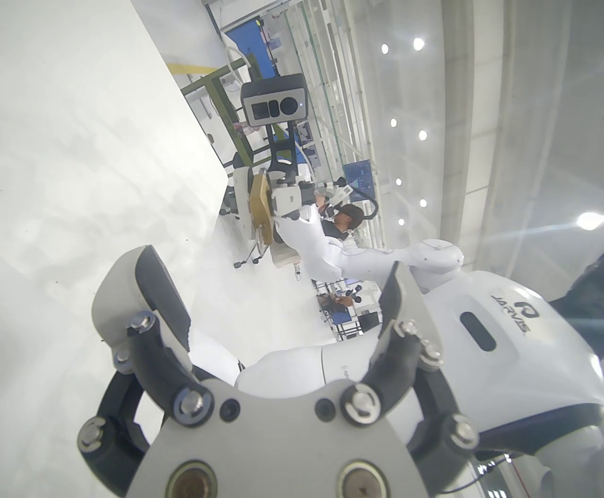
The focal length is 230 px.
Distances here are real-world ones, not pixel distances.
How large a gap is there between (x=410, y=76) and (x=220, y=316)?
15.918ft

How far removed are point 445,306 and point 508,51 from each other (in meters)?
4.23

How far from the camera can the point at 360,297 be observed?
4818 mm

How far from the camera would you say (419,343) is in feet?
0.26

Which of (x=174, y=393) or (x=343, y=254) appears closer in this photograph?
(x=174, y=393)

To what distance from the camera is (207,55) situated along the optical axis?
348.7 centimetres

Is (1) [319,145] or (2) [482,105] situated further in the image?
(1) [319,145]

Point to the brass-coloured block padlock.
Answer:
(261,207)

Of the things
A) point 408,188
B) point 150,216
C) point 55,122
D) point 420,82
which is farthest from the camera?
point 408,188

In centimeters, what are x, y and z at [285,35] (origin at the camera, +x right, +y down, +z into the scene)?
(-0.6, -430.0, 425.5)

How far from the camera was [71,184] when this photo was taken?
21.8 cm

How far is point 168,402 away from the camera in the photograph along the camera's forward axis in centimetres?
6.0

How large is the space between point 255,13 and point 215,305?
5.50 m

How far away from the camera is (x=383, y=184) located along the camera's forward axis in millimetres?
5391

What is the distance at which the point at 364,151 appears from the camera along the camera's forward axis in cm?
514.3

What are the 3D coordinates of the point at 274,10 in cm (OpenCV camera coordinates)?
(-21.5, -465.4, 404.2)

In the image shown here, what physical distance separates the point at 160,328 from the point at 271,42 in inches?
237.94

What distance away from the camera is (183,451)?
49mm
